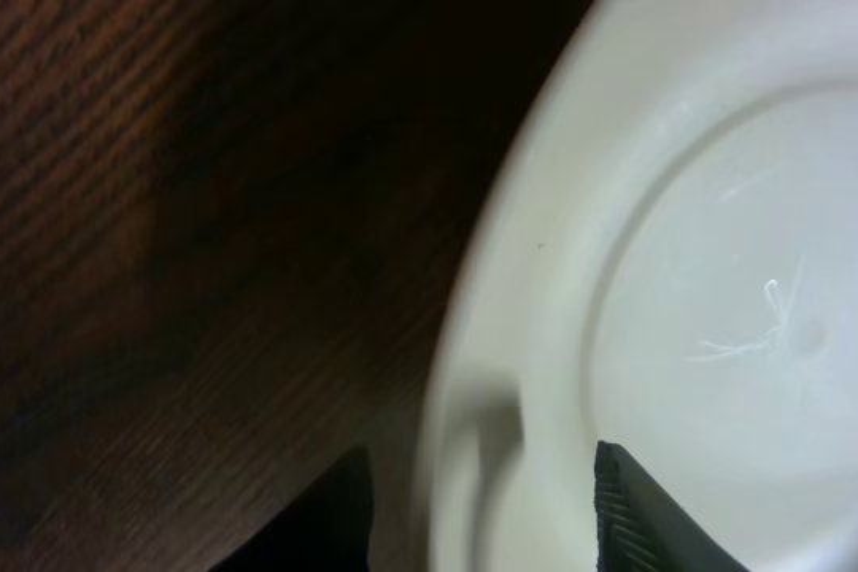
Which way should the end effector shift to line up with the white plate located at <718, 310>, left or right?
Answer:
right
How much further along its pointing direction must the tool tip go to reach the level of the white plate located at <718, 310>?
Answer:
approx. 1.1 inches
